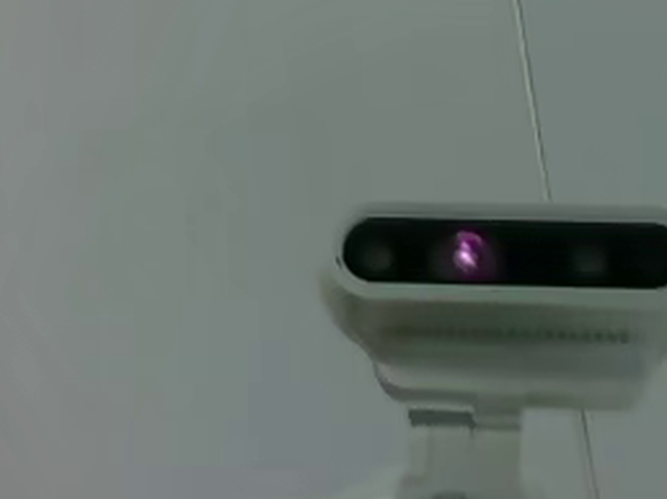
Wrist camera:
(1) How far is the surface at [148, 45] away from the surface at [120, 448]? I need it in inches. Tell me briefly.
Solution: Just about 8.3 in.
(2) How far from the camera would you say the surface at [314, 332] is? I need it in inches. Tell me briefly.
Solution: Its depth is about 32.3 in.
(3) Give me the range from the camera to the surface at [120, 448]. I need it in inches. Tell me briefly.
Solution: 32.6 in from the camera.
